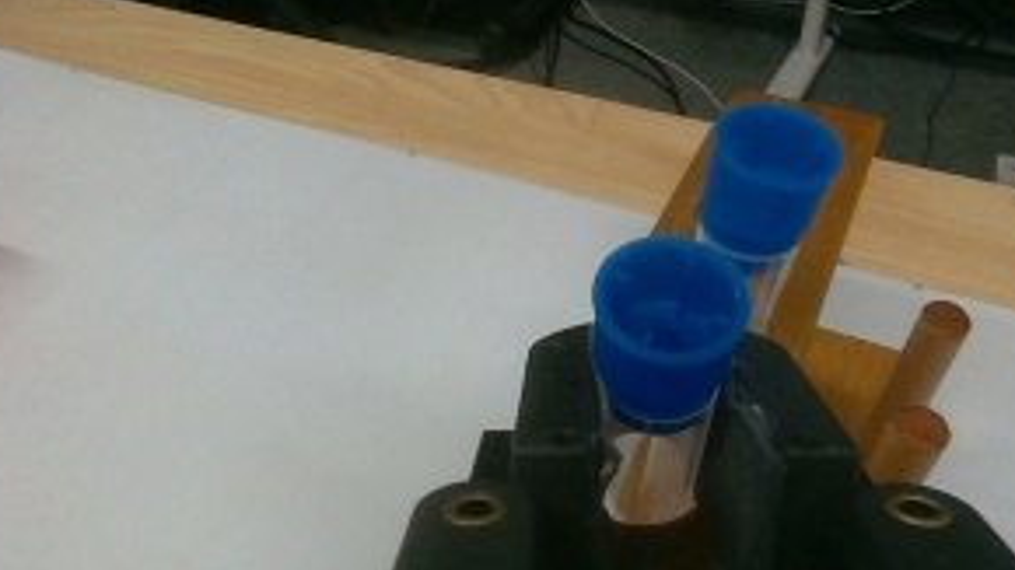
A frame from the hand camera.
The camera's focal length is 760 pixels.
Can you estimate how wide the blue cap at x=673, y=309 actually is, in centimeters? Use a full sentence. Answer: The true width of the blue cap at x=673, y=309 is 1.3 cm.
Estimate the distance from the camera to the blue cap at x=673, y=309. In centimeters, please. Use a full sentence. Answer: From the lens, the blue cap at x=673, y=309 is about 7.4 cm away.
